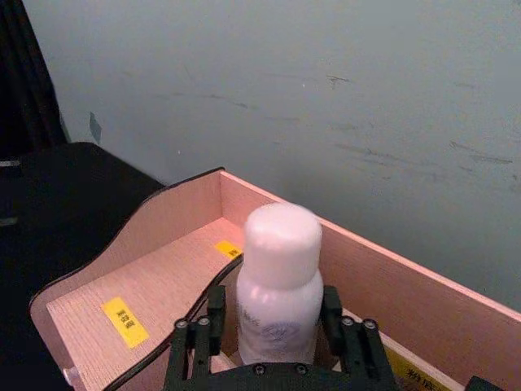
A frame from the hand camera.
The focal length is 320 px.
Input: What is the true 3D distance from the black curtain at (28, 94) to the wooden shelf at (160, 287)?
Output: 805 millimeters
